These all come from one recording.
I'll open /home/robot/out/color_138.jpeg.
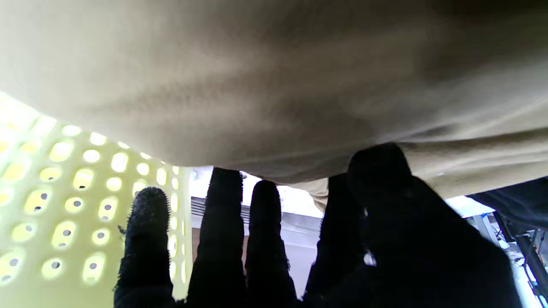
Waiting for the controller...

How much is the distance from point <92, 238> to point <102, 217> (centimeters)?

They're about 1.3 centimetres apart.

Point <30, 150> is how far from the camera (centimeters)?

Roughly 14.6 centimetres.

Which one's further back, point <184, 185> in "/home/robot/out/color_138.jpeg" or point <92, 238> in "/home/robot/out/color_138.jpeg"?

That's point <184, 185> in "/home/robot/out/color_138.jpeg".

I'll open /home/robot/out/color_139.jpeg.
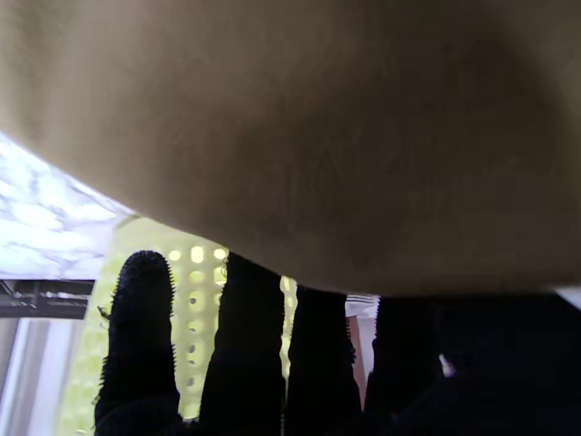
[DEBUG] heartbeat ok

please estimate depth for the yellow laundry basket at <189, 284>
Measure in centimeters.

Somewhere near 24.2 centimetres.

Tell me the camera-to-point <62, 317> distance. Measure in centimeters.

Maybe 44.3 centimetres.

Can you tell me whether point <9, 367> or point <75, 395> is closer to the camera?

Pretty sure it's point <75, 395>.

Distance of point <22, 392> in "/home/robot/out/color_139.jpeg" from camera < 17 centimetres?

nope

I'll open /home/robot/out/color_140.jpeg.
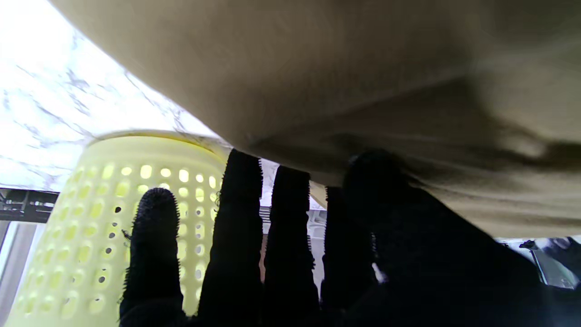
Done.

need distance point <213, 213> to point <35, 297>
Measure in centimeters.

Best guess: 14.1 centimetres.

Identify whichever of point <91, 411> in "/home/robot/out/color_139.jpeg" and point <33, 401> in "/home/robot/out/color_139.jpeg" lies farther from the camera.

I think point <33, 401> in "/home/robot/out/color_139.jpeg".

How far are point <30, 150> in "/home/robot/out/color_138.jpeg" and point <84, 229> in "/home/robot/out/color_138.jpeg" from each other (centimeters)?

It comes to 6.5 centimetres.

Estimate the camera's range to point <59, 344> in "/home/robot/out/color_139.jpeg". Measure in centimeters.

Looks like 43.4 centimetres.

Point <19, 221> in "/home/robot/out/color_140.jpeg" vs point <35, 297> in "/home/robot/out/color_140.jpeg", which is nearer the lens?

That would be point <35, 297> in "/home/robot/out/color_140.jpeg".

